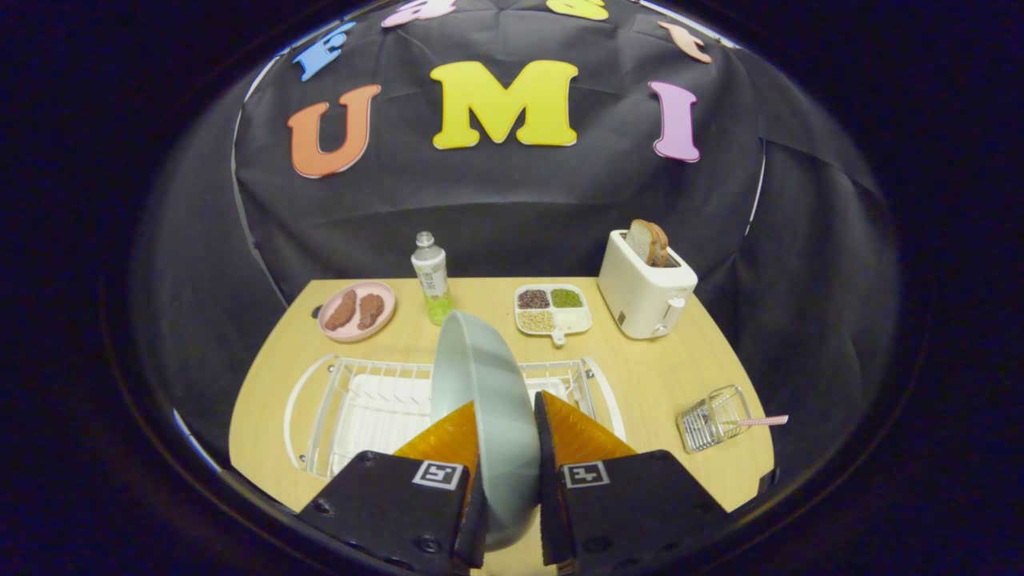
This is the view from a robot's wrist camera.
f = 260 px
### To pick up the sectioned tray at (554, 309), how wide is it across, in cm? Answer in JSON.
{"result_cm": 16.7}

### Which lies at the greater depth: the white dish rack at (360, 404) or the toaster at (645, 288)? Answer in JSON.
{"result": "toaster"}

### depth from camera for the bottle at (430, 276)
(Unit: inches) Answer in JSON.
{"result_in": 18.5}

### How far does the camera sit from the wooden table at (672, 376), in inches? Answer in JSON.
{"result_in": 16.6}

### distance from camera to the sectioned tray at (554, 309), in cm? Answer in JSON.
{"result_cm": 57.4}

